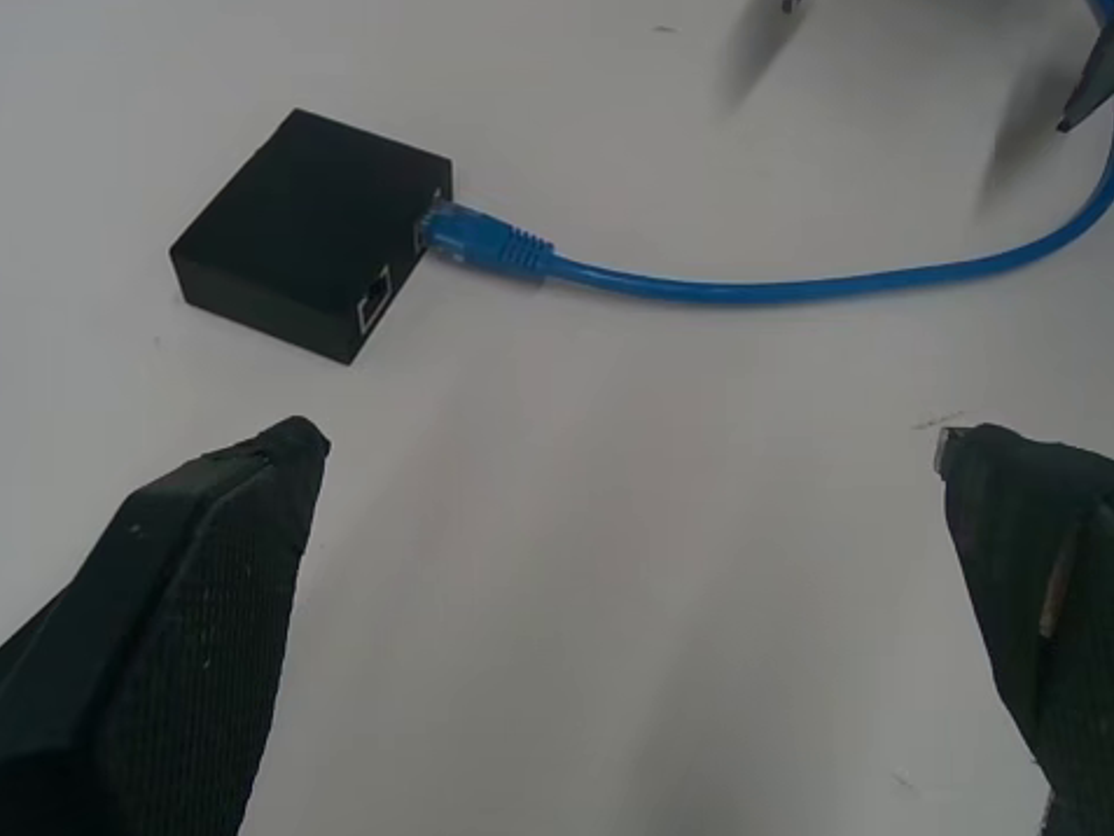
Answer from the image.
The estimated width of the small black box is 47mm.
